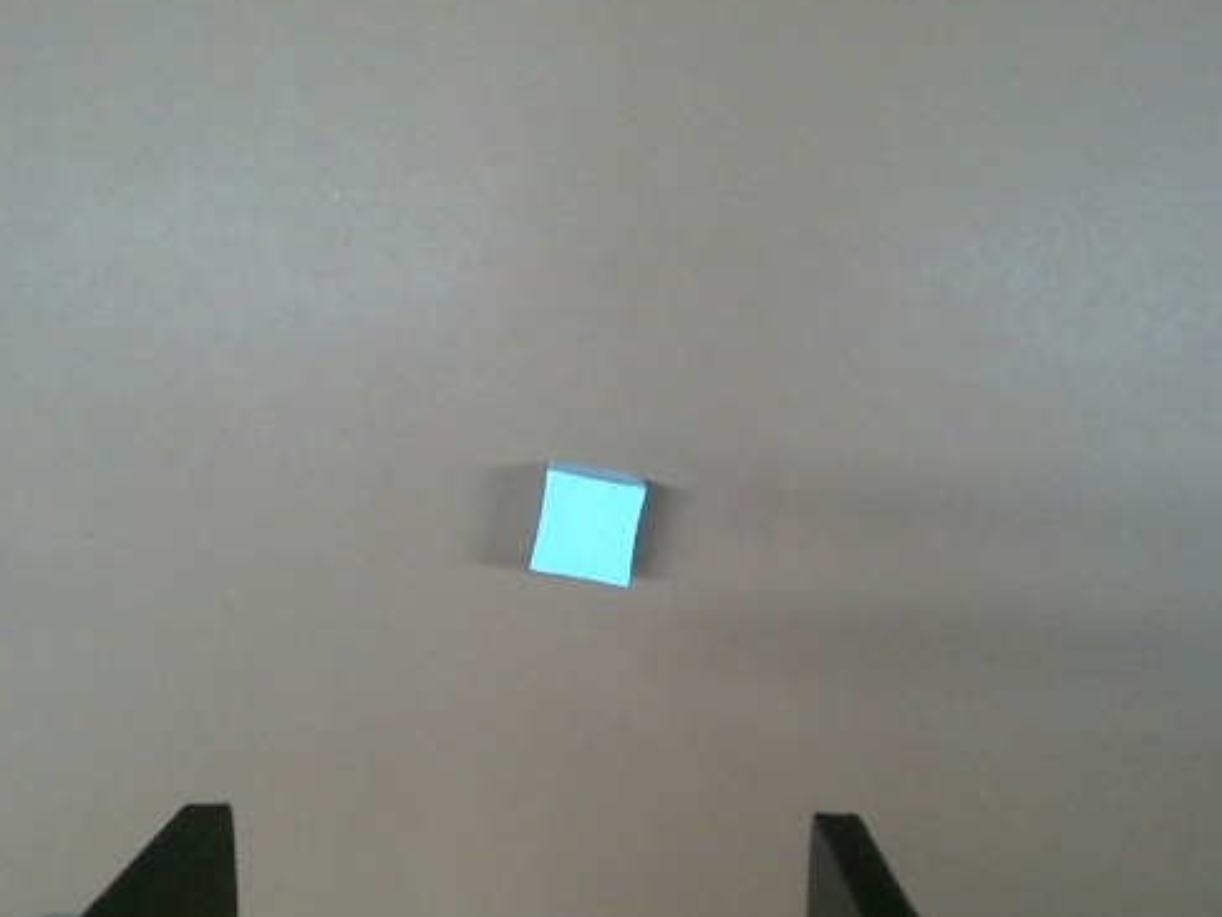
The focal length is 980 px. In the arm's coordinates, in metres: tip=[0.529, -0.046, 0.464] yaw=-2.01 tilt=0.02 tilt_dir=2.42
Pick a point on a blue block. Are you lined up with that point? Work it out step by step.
Blue block: at (593, 527)
Going straight down, the gripper lands at: (572, 531)
Offset right in the image ≈ 0.012 m
Offset up in the image ≈ 0.002 m
Image right, in the arm's axes = (cos(yaw), sin(yaw)) = (cos(-2.01), sin(-2.01)) = (-0.425, -0.905)
Image up, in the arm's axes = (-sin(yaw), cos(yaw)) = (0.905, -0.425)
Move = offset right × image right + offset up × image up = 0.012 × (-0.425, -0.905) + 0.002 × (0.905, -0.425) = (-0.003, -0.012) m
New position = tip + move = (0.529, -0.046) + (-0.003, -0.012) = (0.526, -0.058) m
Length of the move = √((-0.003)² + (-0.012)²) = 0.012 m
Lined up (within 0.02 m)? 0.012 < 0.02, so yes
